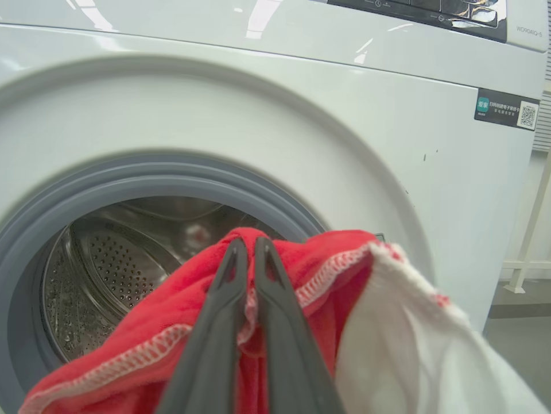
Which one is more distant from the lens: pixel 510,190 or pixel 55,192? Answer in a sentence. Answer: Pixel 510,190 is more distant.
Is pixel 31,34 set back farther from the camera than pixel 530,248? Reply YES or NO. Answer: NO
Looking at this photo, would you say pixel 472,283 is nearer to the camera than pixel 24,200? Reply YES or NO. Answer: NO
